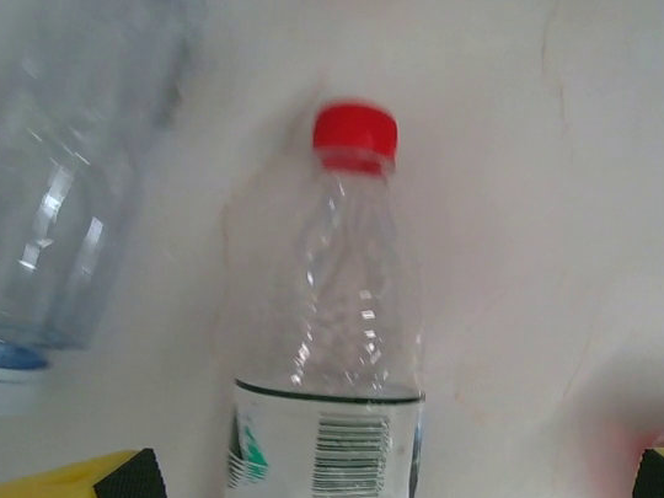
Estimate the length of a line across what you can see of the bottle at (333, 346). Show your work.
Physical size ≈ 7.4 cm
Edge pixels: (247, 344), (421, 349)
Apparent size = √((421 - 247)² + (349 - 344)²) = 174 px
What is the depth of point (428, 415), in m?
0.20
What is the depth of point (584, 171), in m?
0.21
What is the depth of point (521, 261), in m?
0.21
